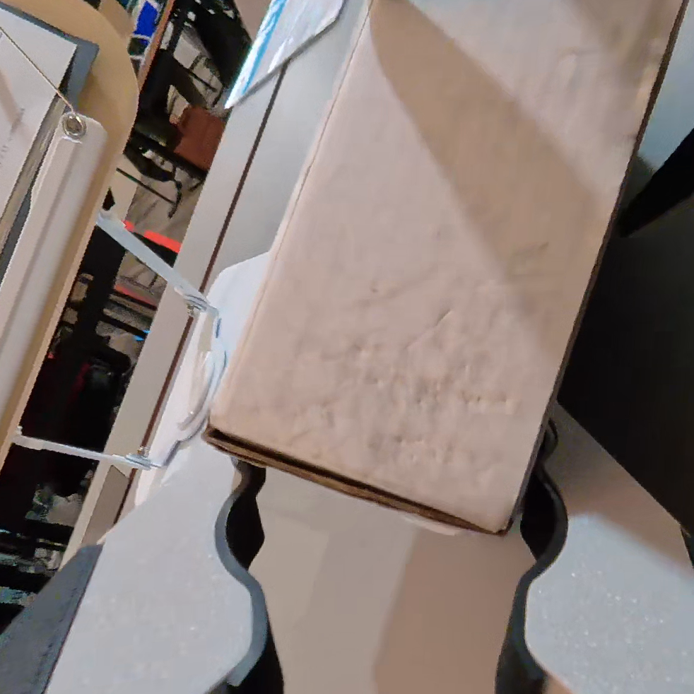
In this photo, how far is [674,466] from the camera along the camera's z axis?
0.448 ft

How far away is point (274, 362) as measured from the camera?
0.094 metres

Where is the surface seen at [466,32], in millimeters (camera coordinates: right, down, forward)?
(20, -49, 106)

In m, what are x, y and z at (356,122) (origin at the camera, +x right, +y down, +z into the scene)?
(0.002, -0.035, 0.104)

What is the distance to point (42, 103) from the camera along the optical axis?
13.82 inches

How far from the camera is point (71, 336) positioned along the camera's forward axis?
73.01 inches

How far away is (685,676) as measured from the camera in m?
0.060

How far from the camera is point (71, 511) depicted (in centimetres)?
276.4

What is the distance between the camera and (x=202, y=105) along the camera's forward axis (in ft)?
15.471

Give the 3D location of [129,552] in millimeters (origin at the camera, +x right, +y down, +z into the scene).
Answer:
(-34, 33, 87)

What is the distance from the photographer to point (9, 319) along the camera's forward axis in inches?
12.35

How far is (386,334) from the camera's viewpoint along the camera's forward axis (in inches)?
3.64
